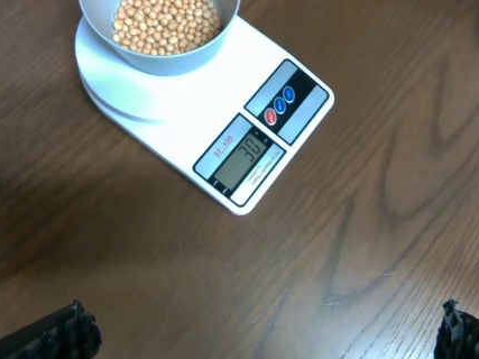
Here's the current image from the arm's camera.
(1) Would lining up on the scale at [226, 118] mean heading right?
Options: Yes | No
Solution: No
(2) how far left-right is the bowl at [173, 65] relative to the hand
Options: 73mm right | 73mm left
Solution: 73mm left
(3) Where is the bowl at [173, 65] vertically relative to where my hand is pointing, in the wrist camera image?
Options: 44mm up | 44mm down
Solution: 44mm up
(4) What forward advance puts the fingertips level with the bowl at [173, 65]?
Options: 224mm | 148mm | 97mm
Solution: 224mm
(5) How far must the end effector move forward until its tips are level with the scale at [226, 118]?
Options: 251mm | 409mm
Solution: 251mm
